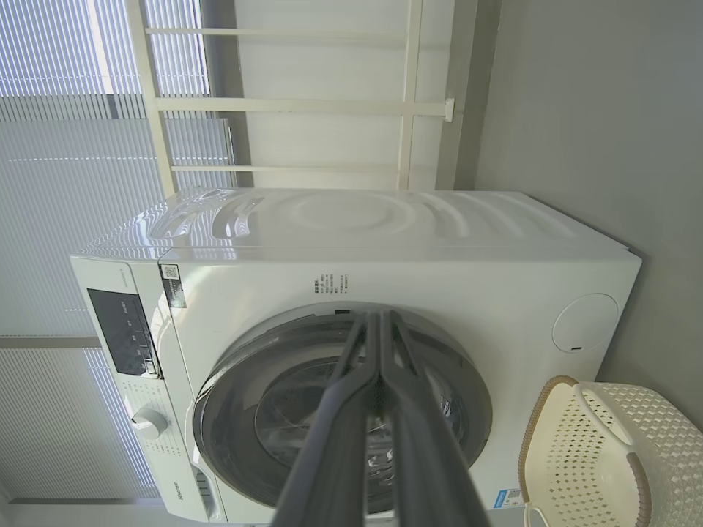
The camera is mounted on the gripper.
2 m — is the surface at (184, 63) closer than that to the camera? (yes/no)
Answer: Yes.
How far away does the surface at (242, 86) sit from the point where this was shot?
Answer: About 108.3 cm.
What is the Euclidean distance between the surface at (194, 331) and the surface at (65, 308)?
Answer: About 147.3 cm.
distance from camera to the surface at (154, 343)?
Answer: About 44.2 cm.
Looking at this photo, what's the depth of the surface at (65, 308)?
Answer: About 151.0 cm.
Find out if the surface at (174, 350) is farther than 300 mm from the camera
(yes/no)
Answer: Yes.
